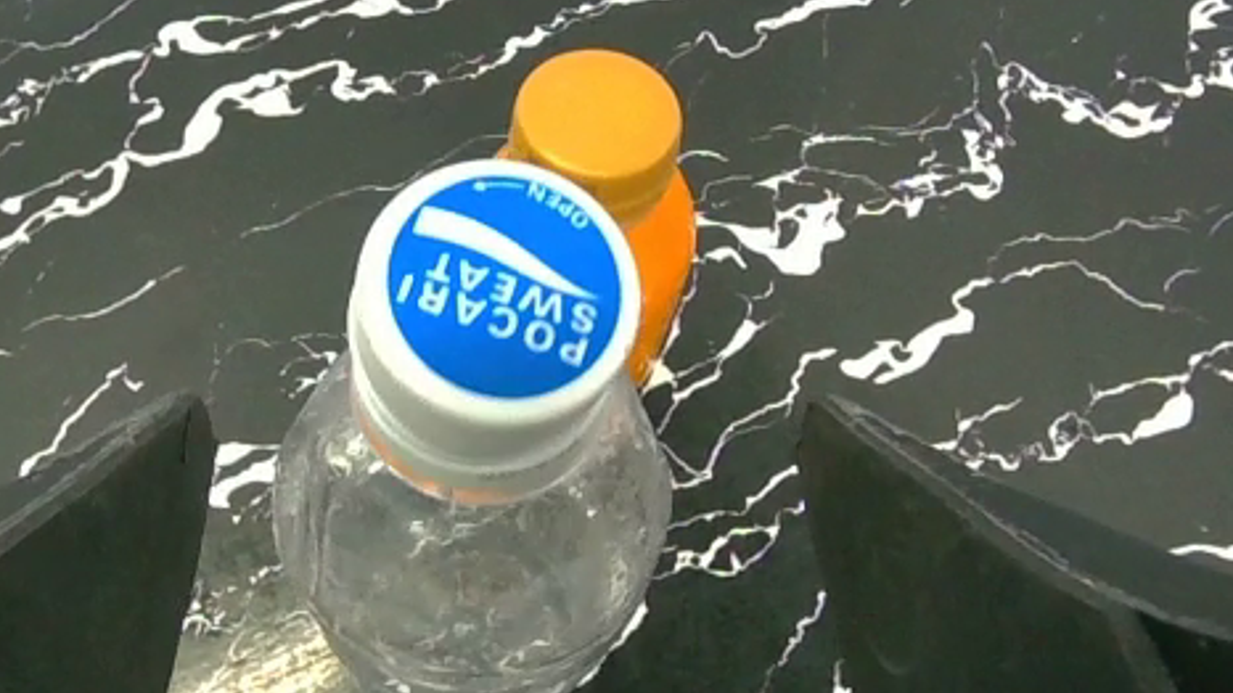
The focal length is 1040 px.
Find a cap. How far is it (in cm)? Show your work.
Position in the image: (493, 294)
Edge pixels: (494, 162), (494, 477)
Size in pixels = 477 - 162 = 315 px
Real size ≈ 3.3 cm
Depth = focal length · real size / size in pixels = 1040 · 3.3 / 315 = 10.9 cm
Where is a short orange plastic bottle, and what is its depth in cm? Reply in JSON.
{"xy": [599, 117], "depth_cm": 23.9}
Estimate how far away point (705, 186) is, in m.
0.375
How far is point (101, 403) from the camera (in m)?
0.328
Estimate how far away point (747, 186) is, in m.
0.376
